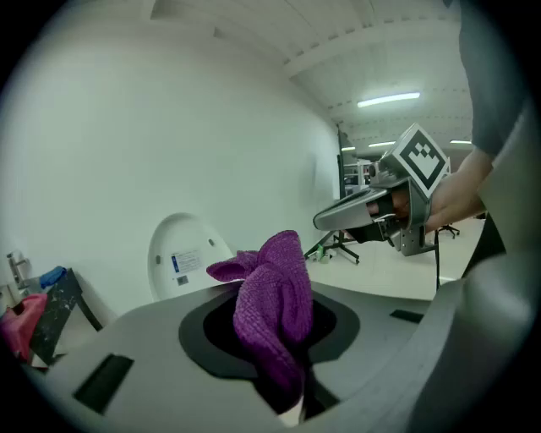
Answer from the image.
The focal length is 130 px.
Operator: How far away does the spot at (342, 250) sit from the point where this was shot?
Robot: ~1.90 m.
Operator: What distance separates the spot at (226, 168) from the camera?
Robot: ~0.88 m.
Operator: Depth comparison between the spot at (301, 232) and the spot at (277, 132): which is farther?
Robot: The spot at (301, 232).
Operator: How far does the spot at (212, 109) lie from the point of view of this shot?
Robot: ~0.74 m.
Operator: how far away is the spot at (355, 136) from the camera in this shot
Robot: ~3.96 m.
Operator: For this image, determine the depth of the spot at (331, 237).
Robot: ~2.40 m.
